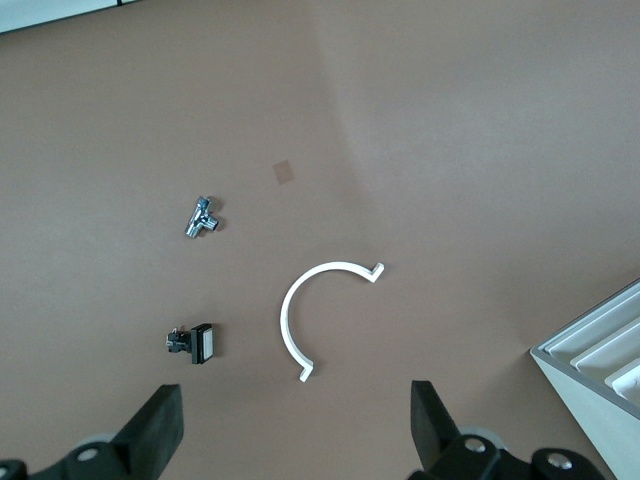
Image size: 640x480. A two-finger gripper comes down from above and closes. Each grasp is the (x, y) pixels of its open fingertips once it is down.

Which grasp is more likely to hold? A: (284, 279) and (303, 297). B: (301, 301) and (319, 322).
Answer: A

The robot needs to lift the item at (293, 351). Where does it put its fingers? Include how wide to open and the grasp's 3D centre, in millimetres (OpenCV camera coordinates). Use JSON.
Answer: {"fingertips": [[285, 282], [302, 293]], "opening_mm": 29, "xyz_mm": [-42, 62, 550]}

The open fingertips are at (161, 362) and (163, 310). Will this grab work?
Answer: No

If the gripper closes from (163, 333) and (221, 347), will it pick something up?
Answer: Yes

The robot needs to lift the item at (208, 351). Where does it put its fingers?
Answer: [[164, 330], [221, 350]]

